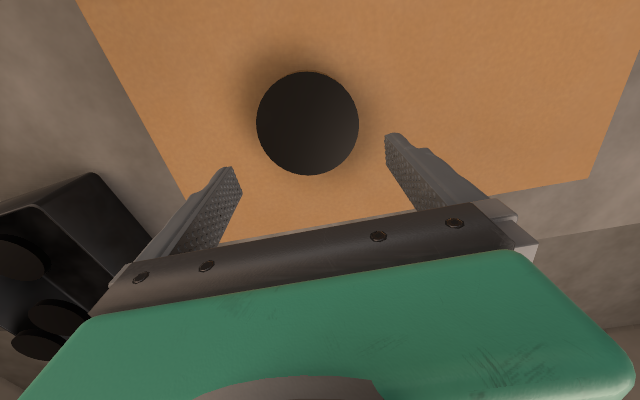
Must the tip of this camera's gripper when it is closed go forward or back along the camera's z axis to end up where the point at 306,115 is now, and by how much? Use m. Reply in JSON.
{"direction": "forward", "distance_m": 0.062}

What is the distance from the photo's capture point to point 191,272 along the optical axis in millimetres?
72

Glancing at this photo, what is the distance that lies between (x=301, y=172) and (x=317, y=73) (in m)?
0.10

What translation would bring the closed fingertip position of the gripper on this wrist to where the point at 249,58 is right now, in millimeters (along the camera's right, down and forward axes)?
(-62, -113, 60)

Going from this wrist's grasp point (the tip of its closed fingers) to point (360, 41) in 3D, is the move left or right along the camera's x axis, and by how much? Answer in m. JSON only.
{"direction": "right", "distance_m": 0.046}

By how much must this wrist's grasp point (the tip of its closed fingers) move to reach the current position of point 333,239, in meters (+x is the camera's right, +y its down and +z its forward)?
(0.011, 0.037, -0.112)

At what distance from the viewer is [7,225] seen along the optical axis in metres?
0.56

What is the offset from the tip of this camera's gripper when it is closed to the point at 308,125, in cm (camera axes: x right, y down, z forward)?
(-0.4, -5.0, 6.7)

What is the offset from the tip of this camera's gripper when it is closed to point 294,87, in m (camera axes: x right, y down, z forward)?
(-0.016, -0.080, 0.049)

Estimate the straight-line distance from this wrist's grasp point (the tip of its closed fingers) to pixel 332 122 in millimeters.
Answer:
87

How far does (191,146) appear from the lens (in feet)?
0.94

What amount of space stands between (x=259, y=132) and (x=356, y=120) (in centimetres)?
9.9

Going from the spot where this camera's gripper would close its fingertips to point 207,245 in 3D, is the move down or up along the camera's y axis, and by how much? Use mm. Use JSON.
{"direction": "down", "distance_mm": 49}

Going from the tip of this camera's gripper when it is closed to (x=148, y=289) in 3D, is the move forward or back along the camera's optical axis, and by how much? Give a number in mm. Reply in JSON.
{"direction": "back", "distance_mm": 115}

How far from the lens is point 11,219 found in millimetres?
557

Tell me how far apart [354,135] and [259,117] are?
0.10 metres

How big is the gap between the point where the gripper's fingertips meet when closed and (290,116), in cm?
8.7

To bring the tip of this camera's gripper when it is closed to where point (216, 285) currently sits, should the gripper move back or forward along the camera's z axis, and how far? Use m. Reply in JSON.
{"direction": "back", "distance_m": 0.118}

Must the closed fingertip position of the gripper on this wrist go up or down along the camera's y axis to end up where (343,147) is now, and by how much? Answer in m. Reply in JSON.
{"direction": "up", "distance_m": 0.030}

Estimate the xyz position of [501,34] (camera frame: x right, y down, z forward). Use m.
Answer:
(0.175, -0.159, 0.240)
